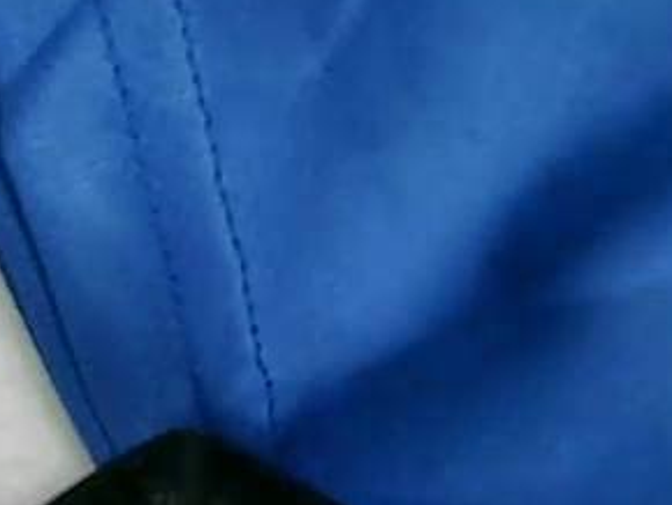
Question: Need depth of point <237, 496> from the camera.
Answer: ~11.7 cm

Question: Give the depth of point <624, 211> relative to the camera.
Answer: ~13.8 cm

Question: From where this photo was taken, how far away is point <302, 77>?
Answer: ~13.3 cm

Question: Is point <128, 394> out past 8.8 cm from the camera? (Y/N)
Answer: Y

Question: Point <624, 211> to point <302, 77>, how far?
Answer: ~4.5 cm

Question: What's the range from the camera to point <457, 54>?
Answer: ~13.4 cm

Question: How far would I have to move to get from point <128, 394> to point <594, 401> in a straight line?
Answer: ~6.1 cm

